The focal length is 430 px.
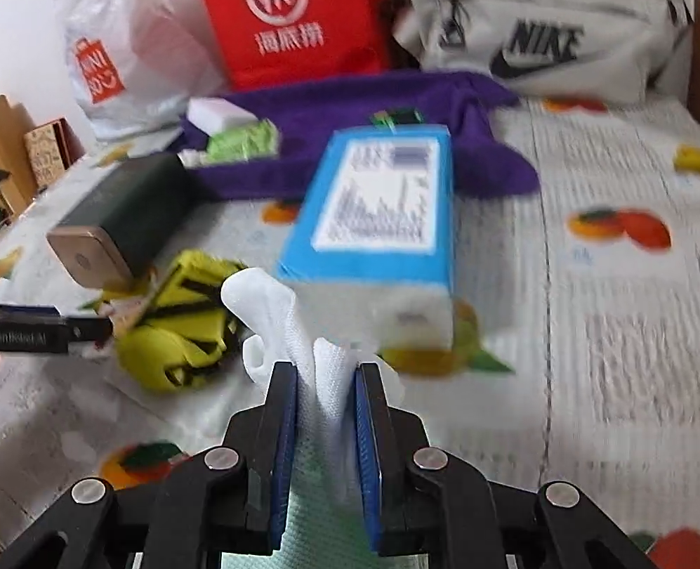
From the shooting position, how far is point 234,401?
0.766 ft

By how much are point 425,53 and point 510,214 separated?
28.7 cm

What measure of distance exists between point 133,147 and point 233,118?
0.225 meters

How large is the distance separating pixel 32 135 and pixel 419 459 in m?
1.156

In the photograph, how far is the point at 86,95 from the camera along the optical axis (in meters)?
0.537

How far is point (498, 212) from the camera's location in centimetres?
31.3

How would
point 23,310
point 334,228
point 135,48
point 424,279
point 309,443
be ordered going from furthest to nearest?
point 135,48 → point 23,310 → point 334,228 → point 424,279 → point 309,443

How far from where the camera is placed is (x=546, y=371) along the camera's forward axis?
8.38 inches

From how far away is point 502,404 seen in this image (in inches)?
8.06

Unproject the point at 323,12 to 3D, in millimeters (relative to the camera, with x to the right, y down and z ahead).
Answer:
(-29, -333, 455)

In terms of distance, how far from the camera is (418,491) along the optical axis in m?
0.073

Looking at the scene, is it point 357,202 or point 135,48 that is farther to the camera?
point 135,48

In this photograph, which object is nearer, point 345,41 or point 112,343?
point 112,343

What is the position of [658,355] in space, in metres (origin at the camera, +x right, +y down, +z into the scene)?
(0.178, 0.042, 0.200)

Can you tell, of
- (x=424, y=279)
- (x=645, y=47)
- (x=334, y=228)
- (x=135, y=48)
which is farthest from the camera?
(x=135, y=48)

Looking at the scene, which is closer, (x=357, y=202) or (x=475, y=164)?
(x=357, y=202)

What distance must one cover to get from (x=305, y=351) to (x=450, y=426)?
110mm

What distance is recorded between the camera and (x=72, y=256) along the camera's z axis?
30.9 cm

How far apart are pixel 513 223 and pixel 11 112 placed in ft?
3.788

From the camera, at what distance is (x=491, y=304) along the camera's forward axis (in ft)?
0.830

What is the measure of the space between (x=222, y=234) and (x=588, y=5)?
1.541 ft

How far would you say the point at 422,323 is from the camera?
8.73 inches

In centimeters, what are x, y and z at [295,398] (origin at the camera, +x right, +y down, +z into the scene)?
(-1.3, 2.8, 10.5)
